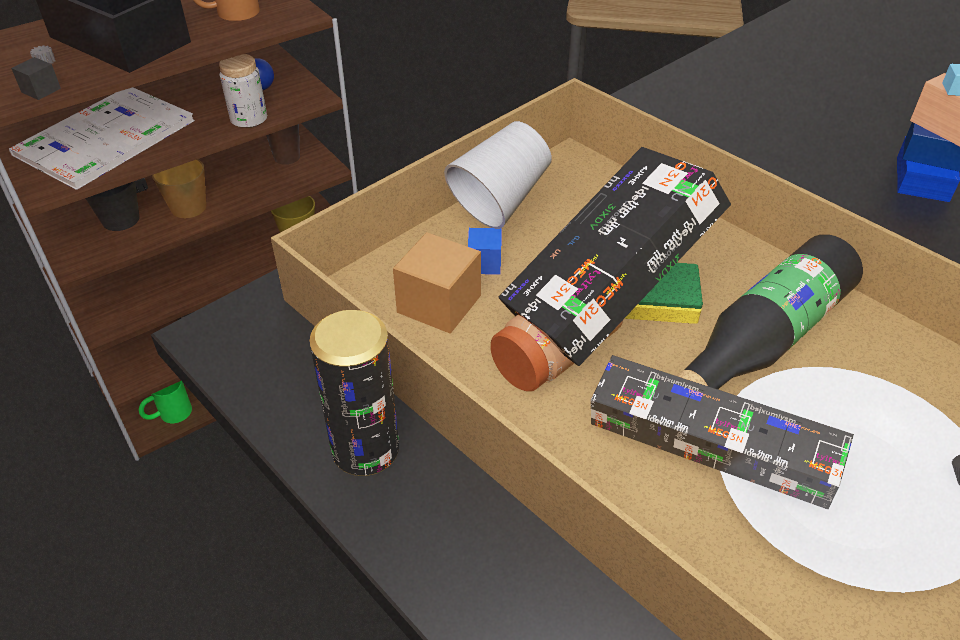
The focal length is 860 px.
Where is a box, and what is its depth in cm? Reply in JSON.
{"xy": [615, 251], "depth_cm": 67.7}
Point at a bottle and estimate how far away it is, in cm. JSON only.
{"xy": [777, 311], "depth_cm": 70.7}
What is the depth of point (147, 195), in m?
1.593
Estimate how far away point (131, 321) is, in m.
1.576
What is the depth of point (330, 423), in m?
0.626
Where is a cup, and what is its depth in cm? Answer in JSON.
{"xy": [499, 172], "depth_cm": 77.8}
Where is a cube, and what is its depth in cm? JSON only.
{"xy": [487, 247], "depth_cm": 80.5}
